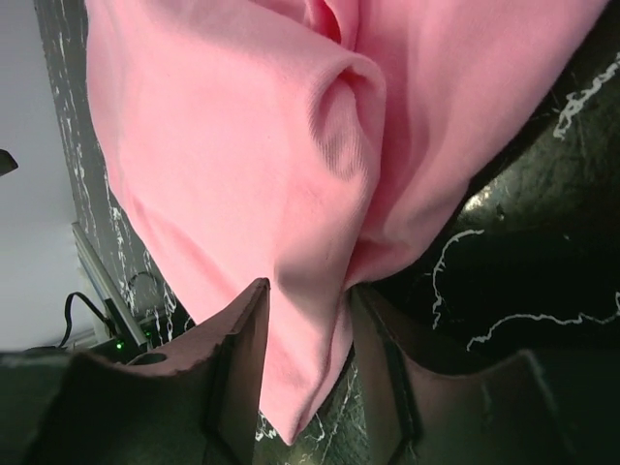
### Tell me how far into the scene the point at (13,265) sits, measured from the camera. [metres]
About 0.667 meters.

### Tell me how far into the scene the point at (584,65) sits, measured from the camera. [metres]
About 0.080 meters.

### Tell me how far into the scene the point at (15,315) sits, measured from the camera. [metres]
About 0.716 meters.

